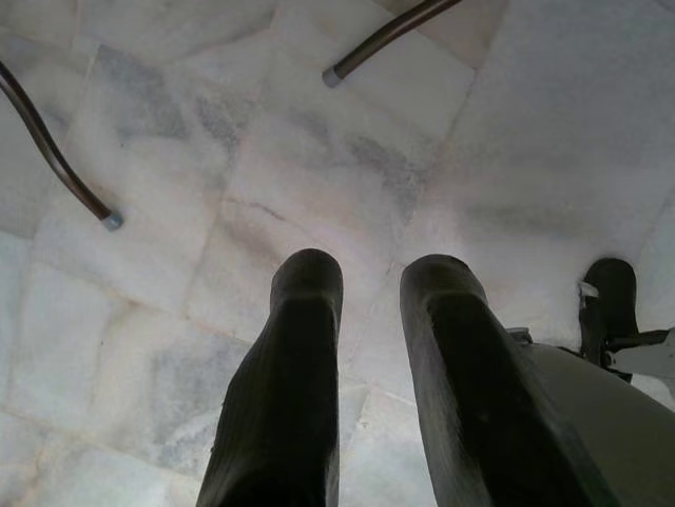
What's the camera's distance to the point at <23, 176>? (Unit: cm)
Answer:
Depth: 63.4 centimeters.
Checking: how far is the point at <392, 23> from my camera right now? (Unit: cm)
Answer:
About 52.0 centimeters from the camera.
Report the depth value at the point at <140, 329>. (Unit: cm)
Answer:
Depth: 63.7 centimeters.
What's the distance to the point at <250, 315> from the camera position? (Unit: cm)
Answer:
The depth is 62.3 centimeters.
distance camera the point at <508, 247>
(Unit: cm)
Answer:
Its depth is about 58.6 centimeters.
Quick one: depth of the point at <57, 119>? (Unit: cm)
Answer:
It's 62.6 centimeters away.
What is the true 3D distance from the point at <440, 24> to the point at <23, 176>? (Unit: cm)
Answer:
Somewhere around 64.0 centimeters.
